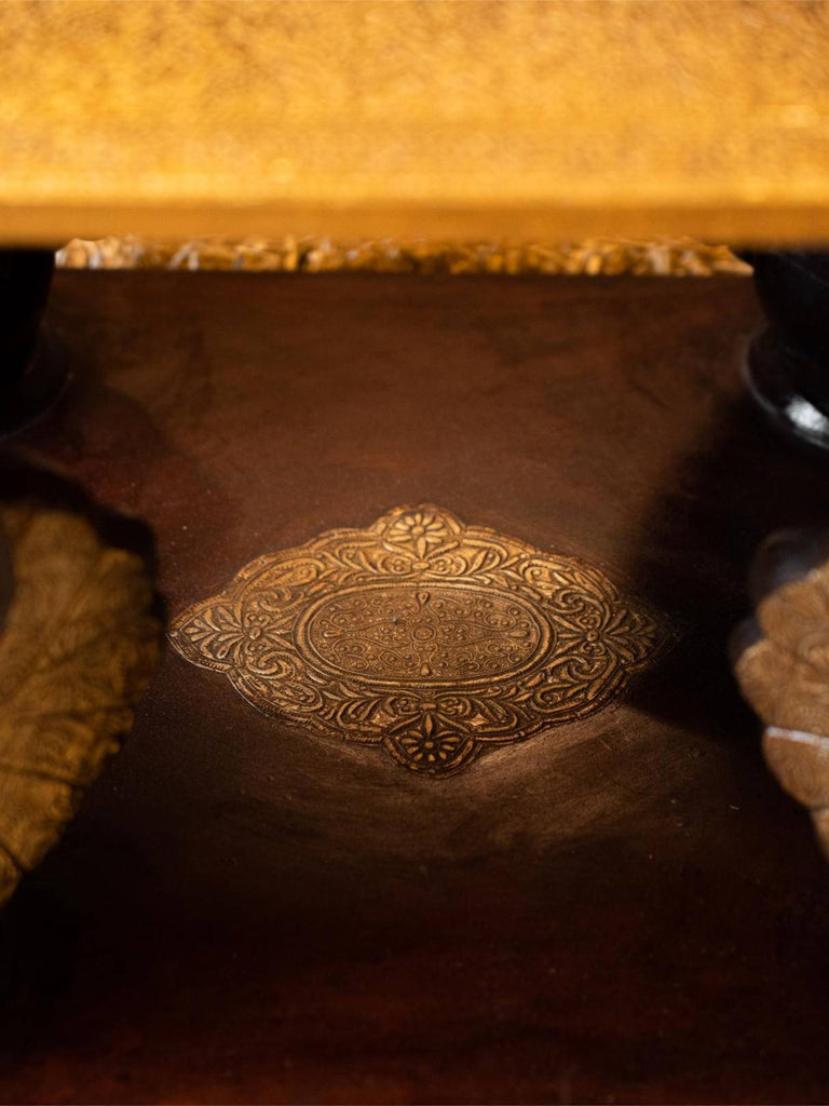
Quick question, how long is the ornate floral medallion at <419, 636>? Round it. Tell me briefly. 0.17 meters.
